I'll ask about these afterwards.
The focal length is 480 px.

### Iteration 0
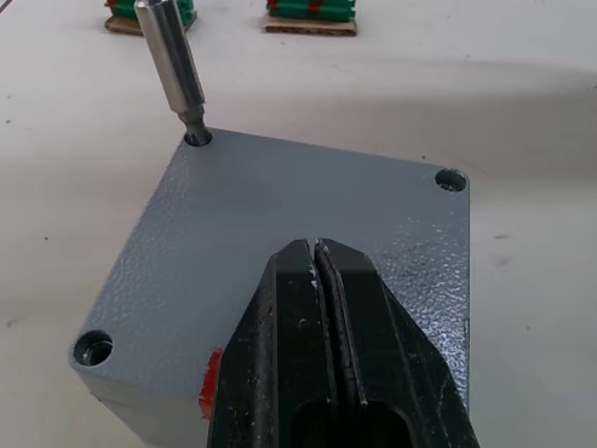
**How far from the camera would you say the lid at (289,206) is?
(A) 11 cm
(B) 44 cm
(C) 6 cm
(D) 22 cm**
A


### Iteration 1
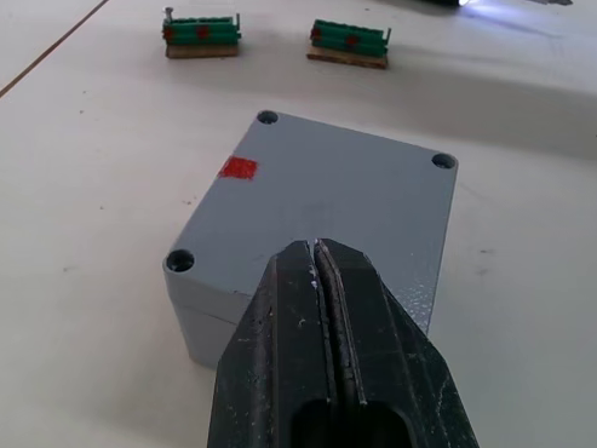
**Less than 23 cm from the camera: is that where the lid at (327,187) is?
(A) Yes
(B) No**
A


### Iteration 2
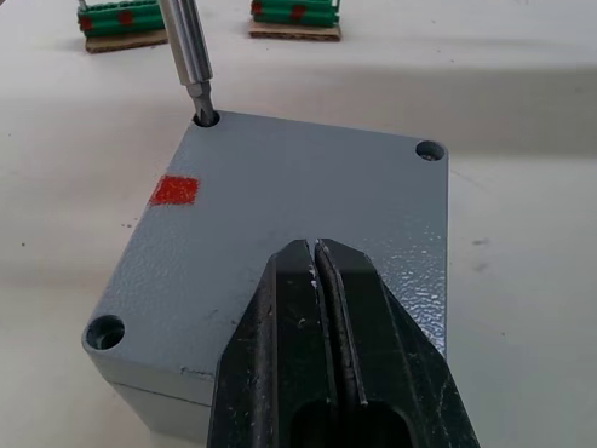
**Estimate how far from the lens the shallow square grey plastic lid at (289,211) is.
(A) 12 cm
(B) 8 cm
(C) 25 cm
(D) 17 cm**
A

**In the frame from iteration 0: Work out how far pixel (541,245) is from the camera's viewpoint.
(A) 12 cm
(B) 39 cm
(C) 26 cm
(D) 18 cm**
D


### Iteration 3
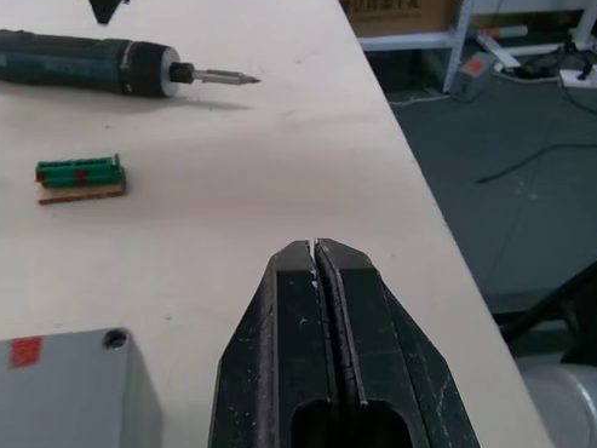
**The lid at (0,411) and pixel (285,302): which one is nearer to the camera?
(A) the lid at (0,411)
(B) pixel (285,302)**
B

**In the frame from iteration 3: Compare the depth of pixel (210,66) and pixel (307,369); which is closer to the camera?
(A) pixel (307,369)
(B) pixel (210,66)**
A


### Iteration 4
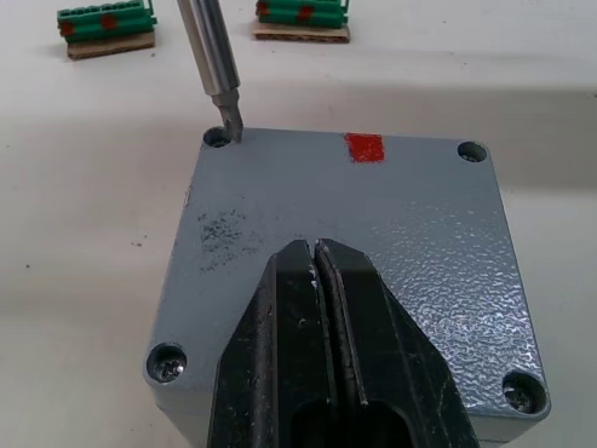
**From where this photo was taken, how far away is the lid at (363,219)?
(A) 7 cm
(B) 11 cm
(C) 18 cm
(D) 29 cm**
B


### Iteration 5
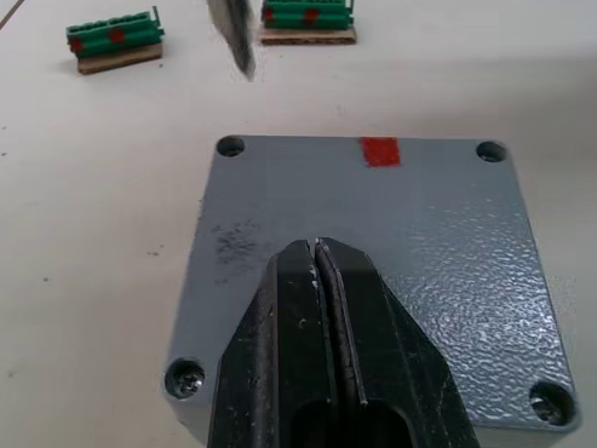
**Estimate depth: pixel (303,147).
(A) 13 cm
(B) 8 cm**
A

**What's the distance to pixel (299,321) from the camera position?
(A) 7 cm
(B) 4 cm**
A

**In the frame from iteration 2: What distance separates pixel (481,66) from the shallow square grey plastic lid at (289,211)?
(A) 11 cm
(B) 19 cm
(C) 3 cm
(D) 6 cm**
B

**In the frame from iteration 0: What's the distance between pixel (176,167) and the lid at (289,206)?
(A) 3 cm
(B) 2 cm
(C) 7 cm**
A

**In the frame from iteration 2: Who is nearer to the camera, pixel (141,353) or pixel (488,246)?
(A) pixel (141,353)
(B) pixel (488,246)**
A

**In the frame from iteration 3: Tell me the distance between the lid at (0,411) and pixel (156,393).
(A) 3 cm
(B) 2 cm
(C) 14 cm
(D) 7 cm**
D

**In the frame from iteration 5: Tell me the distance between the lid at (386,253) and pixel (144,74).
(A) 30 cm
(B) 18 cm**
B

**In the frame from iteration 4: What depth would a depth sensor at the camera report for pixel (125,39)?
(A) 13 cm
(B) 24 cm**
B

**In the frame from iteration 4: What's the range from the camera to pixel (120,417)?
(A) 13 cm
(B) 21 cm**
A

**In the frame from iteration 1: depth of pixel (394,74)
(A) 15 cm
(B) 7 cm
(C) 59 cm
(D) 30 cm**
D

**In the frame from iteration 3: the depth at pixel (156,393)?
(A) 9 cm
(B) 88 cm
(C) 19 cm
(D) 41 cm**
C

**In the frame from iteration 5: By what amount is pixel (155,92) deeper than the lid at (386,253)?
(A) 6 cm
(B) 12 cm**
B

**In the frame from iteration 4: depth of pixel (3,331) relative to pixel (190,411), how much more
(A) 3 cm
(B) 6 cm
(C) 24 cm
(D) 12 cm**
B

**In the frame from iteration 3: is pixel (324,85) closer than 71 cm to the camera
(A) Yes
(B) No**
A

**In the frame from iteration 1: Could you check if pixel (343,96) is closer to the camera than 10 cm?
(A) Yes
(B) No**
B

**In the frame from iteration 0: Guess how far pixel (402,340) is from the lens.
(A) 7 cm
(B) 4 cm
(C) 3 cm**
A

